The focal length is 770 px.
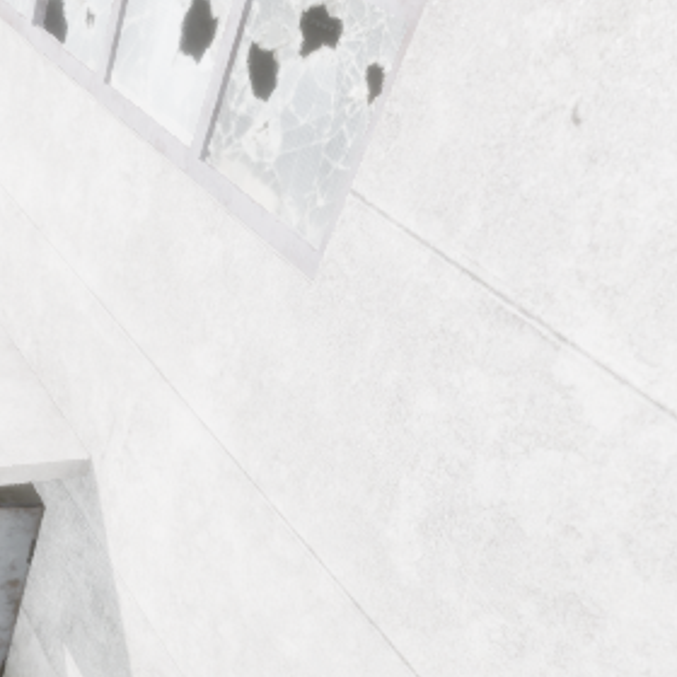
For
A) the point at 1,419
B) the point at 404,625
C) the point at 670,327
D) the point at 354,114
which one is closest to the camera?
the point at 670,327

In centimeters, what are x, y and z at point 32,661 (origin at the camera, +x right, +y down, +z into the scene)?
(-236, 248, 544)

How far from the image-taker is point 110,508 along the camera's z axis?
14.9 ft

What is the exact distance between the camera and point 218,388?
12.4ft

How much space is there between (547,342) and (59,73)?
373 centimetres

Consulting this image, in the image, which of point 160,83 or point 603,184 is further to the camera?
point 160,83

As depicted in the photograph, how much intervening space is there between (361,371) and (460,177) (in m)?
0.80

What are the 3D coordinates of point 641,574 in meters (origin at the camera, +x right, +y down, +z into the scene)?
(0.89, 0.71, 2.29)

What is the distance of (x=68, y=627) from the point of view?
499 cm

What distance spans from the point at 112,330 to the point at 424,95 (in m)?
2.39

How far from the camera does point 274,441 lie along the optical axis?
11.4 ft

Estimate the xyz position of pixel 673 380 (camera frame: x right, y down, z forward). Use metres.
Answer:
(0.93, 0.14, 2.28)

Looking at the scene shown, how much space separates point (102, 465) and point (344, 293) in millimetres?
2261

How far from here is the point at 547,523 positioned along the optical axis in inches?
99.0

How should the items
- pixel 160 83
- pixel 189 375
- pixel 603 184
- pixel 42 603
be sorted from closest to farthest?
pixel 603 184
pixel 189 375
pixel 42 603
pixel 160 83

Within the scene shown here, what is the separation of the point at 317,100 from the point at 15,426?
8160mm

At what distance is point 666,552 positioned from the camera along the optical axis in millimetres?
2251

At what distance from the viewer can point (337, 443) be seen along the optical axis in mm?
3193

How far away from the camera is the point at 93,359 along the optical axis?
15.4 feet

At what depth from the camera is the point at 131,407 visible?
436 cm

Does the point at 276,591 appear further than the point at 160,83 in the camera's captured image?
No

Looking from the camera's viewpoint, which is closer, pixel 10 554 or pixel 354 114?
pixel 10 554

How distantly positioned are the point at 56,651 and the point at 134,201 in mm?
3210
